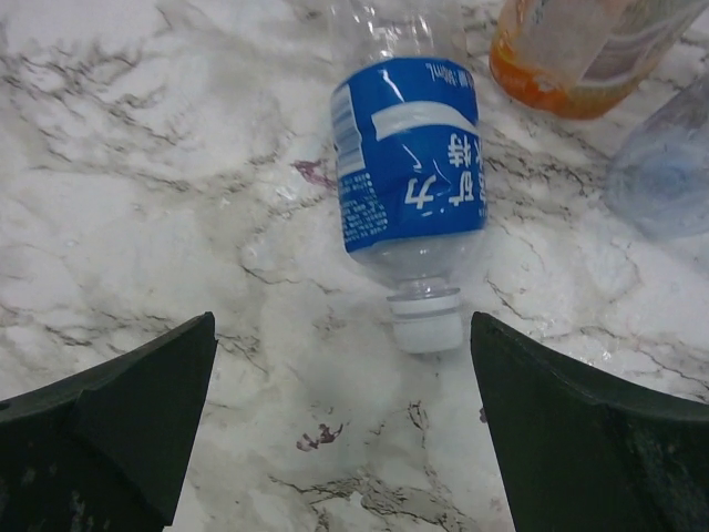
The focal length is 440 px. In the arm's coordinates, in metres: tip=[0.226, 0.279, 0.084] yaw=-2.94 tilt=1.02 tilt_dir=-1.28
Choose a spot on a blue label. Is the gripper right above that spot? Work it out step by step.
Blue label: at (404, 113)
Spot straight below the gripper: (367, 327)
Gap right in the image ≈ 0.025 m
Gap up in the image ≈ 0.078 m
Image right, in the arm's axes = (cos(yaw), sin(yaw)) = (cos(-2.94), sin(-2.94)) = (-0.980, -0.200)
Image up, in the arm's axes = (-sin(yaw), cos(yaw)) = (0.200, -0.980)
Move = gap right * image right + gap up * image up = 0.025 * (-0.980, -0.200) + 0.078 * (0.200, -0.980) = (-0.009, -0.081) m
New position = tip + move = (0.226, 0.279) + (-0.009, -0.081) = (0.217, 0.198) m
Length of the move = sqrt((-0.009)^2 + (-0.081)^2) = 0.081 m
Lined up (within 0.02 m)? 0.081 >= 0.02, so no
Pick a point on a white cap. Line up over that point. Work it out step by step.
White cap: at (427, 324)
Spot straight below the gripper: (367, 327)
Gap right in the image ≈ 0.030 m
Gap up in the image ≈ 0.001 m
Image right, in the arm's axes = (cos(yaw), sin(yaw)) = (cos(-2.94), sin(-2.94)) = (-0.980, -0.200)
Image up, in the arm's axes = (-sin(yaw), cos(yaw)) = (0.200, -0.980)
Move = gap right * image right + gap up * image up = 0.030 * (-0.980, -0.200) + 0.001 * (0.200, -0.980) = (-0.029, -0.007) m
New position = tip + move = (0.226, 0.279) + (-0.029, -0.007) = (0.197, 0.272) m
Length of the move = sqrt((-0.029)^2 + (-0.007)^2) = 0.030 m
Lined up already (within 0.02 m)? 0.030 >= 0.02, so no
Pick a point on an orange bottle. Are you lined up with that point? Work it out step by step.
Orange bottle: at (567, 58)
Spot straight below the gripper: (367, 327)
Gap right in the image ≈ 0.085 m
Gap up in the image ≈ 0.098 m
Image right, in the arm's axes = (cos(yaw), sin(yaw)) = (cos(-2.94), sin(-2.94)) = (-0.980, -0.200)
Image up, in the arm's axes = (-sin(yaw), cos(yaw)) = (0.200, -0.980)
Move = gap right * image right + gap up * image up = 0.085 * (-0.980, -0.200) + 0.098 * (0.200, -0.980) = (-0.064, -0.113) m
New position = tip + move = (0.226, 0.279) + (-0.064, -0.113) = (0.162, 0.166) m
Length of the move = sqrt((-0.064)^2 + (-0.113)^2) = 0.130 m
Lined up (within 0.02 m)? 0.130 >= 0.02, so no
